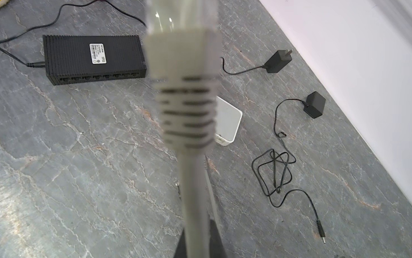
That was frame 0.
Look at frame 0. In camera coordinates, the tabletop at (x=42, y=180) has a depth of 23.9 centimeters.
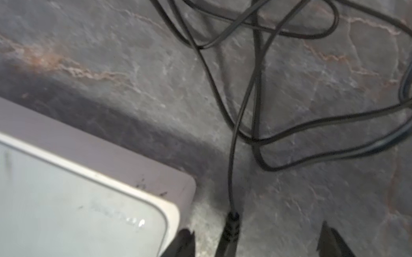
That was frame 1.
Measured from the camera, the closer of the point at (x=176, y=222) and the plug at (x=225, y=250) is the point at (x=176, y=222).
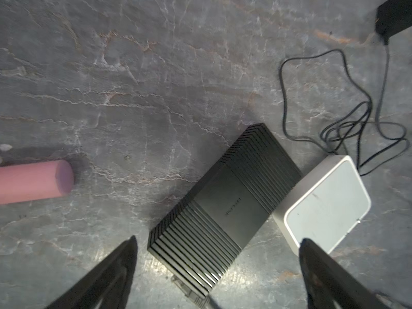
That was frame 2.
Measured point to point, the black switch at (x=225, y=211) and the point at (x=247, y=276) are 8.7 centimeters apart.
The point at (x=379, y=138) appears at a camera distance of 22.3 centimeters.
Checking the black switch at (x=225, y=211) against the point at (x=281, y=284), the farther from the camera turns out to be the point at (x=281, y=284).
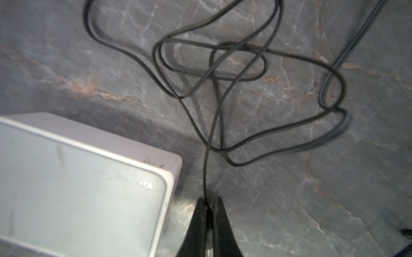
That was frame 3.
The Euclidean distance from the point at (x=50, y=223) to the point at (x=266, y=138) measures 13.4 centimeters.
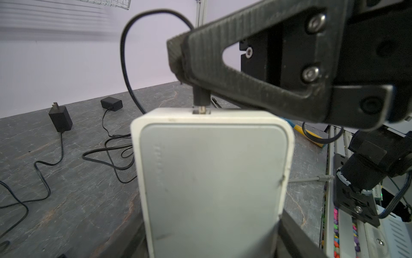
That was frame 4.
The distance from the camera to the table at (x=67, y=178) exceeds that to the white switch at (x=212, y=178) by 20.3 centimeters.
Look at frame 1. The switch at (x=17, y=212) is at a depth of 10.9 centimeters.
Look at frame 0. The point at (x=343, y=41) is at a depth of 48.0 centimeters.
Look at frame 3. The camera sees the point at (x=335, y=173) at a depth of 9.5 centimeters.
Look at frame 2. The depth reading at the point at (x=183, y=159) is 17.0 centimeters.
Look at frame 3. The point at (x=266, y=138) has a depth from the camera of 9.3 centimeters.
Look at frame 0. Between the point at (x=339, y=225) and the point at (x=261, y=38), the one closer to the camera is the point at (x=339, y=225).
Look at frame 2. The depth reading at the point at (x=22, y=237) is 14.4 centimeters.
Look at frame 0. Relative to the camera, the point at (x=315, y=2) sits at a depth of 48.3 centimeters.
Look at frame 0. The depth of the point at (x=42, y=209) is 23.1 centimeters.
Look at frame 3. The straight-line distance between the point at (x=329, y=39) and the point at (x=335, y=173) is 7.8 centimeters.
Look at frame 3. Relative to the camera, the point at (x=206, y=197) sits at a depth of 9.9 centimeters.
